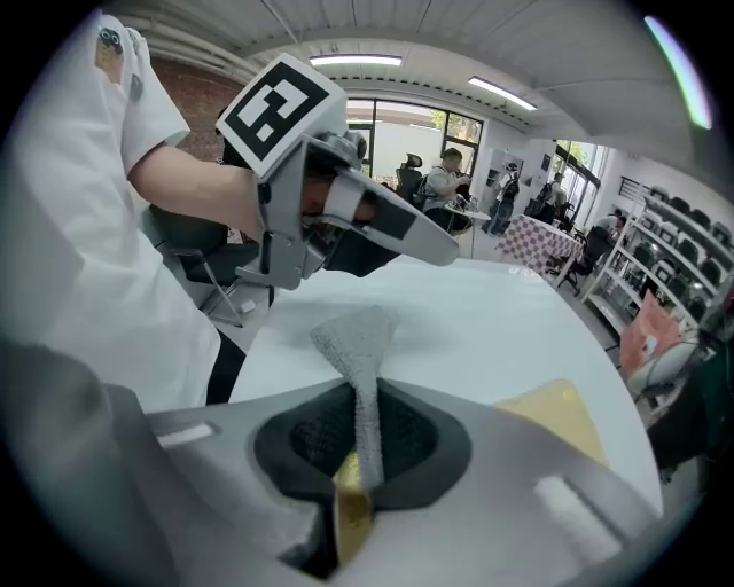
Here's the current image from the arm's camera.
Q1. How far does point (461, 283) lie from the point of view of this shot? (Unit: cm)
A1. about 31.6 centimeters

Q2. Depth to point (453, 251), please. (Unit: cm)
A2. about 12.0 centimeters

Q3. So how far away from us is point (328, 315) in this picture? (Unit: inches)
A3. about 9.5 inches

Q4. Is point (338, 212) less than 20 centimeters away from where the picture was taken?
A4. yes

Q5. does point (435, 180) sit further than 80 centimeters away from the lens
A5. yes

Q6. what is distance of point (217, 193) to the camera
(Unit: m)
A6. about 0.104 meters

